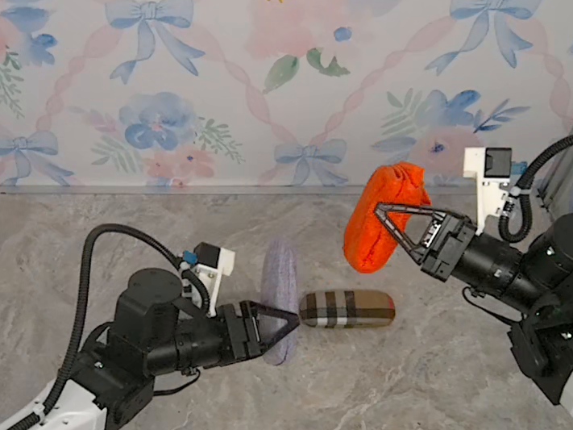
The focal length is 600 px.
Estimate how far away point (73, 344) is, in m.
0.572
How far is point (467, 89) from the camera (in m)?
1.098
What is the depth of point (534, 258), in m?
0.577
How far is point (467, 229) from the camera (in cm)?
59.8
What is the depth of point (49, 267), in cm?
111.4
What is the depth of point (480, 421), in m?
0.929
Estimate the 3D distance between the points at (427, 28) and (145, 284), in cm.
69.8
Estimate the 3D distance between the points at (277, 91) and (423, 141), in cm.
31.9
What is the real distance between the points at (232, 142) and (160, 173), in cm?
16.9
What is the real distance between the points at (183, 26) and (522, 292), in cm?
68.2
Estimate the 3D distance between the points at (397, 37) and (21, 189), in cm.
79.2
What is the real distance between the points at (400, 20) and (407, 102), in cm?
17.1
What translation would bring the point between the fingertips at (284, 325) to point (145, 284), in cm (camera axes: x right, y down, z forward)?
-15.6, -5.8, -13.2
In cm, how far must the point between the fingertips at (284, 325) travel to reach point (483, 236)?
25.5
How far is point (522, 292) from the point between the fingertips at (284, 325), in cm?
27.3
